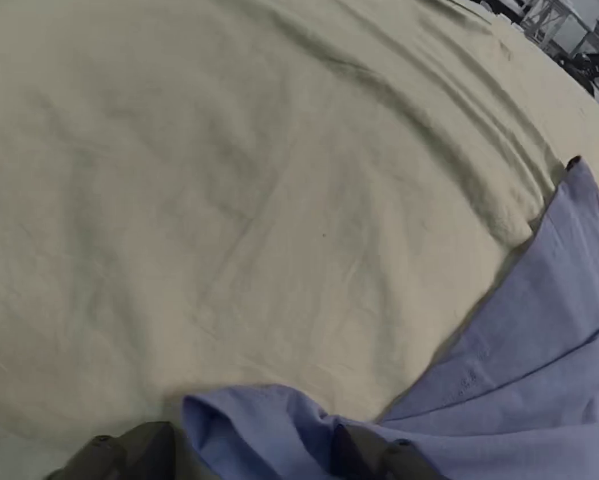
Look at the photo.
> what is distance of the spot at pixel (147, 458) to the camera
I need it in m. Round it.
0.07
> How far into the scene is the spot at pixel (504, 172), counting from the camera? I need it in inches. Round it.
8
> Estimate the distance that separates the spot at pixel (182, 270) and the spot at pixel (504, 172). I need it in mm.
218
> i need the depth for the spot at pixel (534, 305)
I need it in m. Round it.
0.15
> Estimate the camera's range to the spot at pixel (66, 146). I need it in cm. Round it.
13
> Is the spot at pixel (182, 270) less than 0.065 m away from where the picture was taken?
No
